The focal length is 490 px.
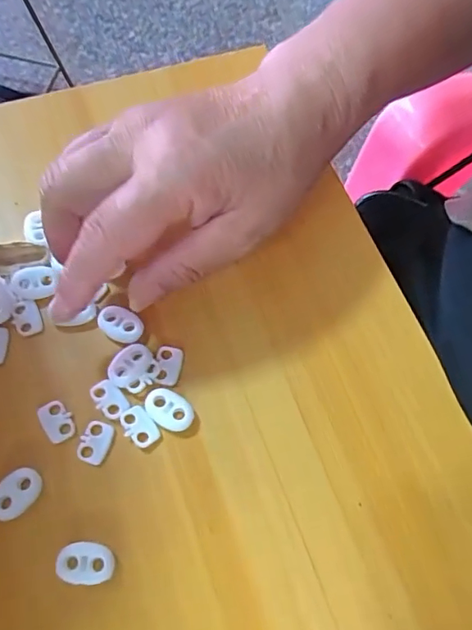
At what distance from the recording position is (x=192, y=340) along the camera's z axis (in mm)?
232

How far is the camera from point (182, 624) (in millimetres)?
177

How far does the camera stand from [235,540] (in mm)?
194

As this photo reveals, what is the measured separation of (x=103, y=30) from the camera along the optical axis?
1181mm

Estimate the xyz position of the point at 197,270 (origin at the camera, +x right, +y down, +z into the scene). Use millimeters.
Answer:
(-17, -19, 214)

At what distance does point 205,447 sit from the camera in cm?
21.1

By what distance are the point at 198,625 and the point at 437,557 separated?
0.099 m

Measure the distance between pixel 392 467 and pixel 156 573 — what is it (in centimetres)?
11.0

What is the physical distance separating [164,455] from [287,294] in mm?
99

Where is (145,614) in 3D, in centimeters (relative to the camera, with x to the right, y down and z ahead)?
(-3.4, 11.5, 17.8)

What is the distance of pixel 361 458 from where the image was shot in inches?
8.45

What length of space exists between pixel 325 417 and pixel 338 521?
4.4cm

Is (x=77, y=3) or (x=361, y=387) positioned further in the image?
(x=77, y=3)

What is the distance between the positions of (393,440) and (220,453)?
3.04 inches

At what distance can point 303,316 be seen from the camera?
0.243m

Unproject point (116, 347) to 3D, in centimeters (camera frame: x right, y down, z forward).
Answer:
(-5.6, 1.5, 22.6)

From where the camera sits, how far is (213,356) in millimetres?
230

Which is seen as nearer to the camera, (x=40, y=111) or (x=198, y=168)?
(x=198, y=168)

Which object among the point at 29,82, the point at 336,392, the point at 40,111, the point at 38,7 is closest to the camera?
the point at 336,392

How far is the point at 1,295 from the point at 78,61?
107.4cm

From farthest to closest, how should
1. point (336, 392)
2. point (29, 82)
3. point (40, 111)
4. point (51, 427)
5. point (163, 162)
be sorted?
1. point (29, 82)
2. point (40, 111)
3. point (336, 392)
4. point (51, 427)
5. point (163, 162)

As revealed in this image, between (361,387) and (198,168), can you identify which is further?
(361,387)

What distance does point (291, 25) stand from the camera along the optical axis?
4.025 ft
